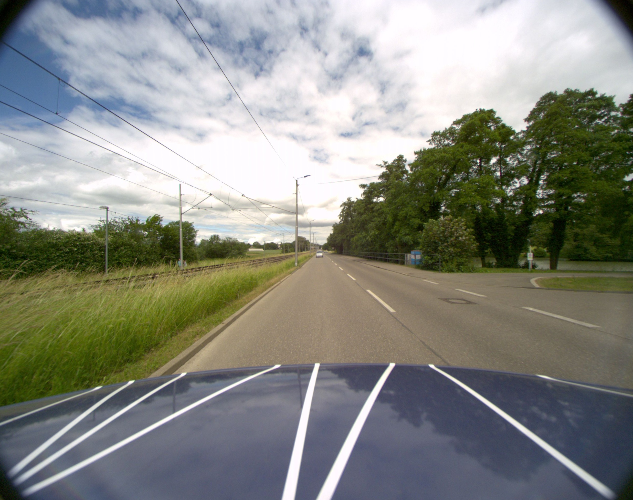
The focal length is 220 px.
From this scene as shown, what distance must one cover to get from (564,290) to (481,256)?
2086 cm

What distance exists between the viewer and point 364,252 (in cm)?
4250

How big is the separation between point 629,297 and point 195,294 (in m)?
14.7

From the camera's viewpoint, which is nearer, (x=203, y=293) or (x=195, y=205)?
(x=203, y=293)

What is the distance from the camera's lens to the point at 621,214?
81.5 feet

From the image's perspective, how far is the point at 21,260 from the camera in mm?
15492

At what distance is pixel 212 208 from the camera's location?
21927 millimetres

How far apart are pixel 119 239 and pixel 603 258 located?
109 m

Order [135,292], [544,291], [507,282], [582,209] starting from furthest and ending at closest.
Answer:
[582,209] > [507,282] > [544,291] > [135,292]

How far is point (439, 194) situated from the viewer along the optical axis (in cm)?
1994

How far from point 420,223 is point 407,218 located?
169 centimetres

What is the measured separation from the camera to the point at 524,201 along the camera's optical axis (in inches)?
1007

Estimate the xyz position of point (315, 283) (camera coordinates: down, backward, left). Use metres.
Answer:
(1.58, -11.19, 0.12)

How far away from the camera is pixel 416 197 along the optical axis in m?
22.0

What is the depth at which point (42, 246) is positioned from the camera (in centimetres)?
1657

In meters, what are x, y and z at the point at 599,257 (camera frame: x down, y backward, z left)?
(1.56, -62.77, -79.60)

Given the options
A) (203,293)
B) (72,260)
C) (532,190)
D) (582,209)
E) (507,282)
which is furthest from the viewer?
(582,209)

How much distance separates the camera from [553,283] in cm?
1074

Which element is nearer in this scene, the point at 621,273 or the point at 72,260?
the point at 621,273

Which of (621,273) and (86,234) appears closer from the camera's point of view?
(621,273)

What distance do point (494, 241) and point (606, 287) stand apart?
18650mm

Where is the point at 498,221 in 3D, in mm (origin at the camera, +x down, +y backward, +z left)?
(-3489, -24905, -20278)

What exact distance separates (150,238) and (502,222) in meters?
41.0
